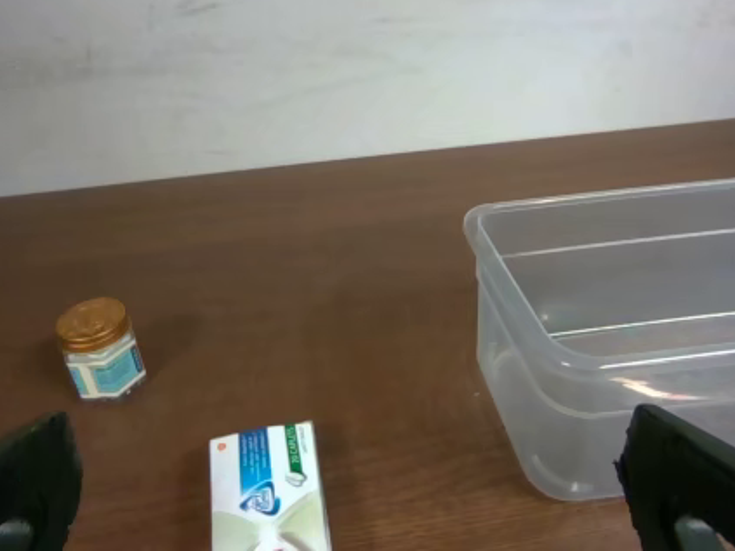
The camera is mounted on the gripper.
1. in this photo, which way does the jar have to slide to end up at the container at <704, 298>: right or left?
Right
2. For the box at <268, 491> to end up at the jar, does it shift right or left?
Left
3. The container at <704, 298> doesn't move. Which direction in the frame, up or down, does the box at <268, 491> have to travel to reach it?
Up
